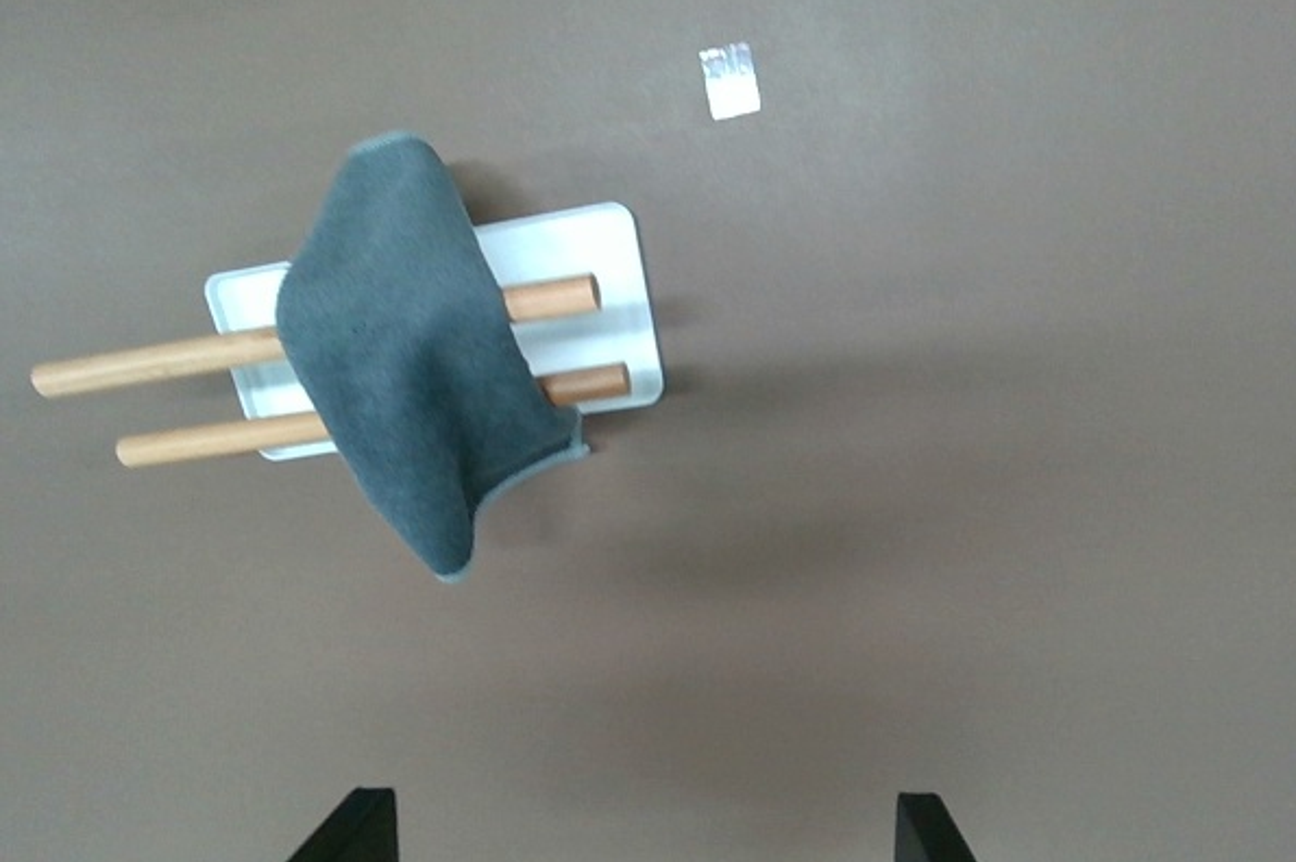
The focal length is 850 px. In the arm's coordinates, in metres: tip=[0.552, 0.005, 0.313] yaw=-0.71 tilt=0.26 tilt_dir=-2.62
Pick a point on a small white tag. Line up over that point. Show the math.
Small white tag: pixel (728, 66)
Going straight down, the gripper lands at: (734, 409)
Offset right in the image ≈ -0.003 m
Offset up in the image ≈ 0.172 m
Image right, in the arm's axes = (cos(yaw), sin(yaw)) = (cos(-0.71), sin(-0.71)) = (0.758, -0.652)
Image up, in the arm's axes = (-sin(yaw), cos(yaw)) = (0.652, 0.758)
Move = offset right * image right + offset up * image up = -0.003 * (0.758, -0.652) + 0.172 * (0.652, 0.758) = (0.110, 0.132) m
Target = tip + move = (0.552, 0.005) + (0.110, 0.132) = (0.662, 0.137) m
Length of the move = sqrt(0.110^2 + 0.132^2) = 0.172 m
Lined up before moving (within 0.02 m)? 0.172 >= 0.02, so no
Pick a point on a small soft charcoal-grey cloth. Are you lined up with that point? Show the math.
Small soft charcoal-grey cloth: pixel (408, 364)
Going straight down, the gripper lands at: (734, 409)
Offset right in the image ≈ -0.117 m
Offset up in the image ≈ 0.054 m
Image right, in the arm's axes = (cos(yaw), sin(yaw)) = (cos(-0.71), sin(-0.71)) = (0.758, -0.652)
Image up, in the arm's axes = (-sin(yaw), cos(yaw)) = (0.652, 0.758)
Move = offset right * image right + offset up * image up = -0.117 * (0.758, -0.652) + 0.054 * (0.652, 0.758) = (-0.053, 0.117) m
Target = tip + move = (0.552, 0.005) + (-0.053, 0.117) = (0.499, 0.122) m
Length of the move = sqrt((-0.053)^2 + 0.117^2) = 0.128 m
Lined up (within 0.02 m)? 0.128 >= 0.02, so no
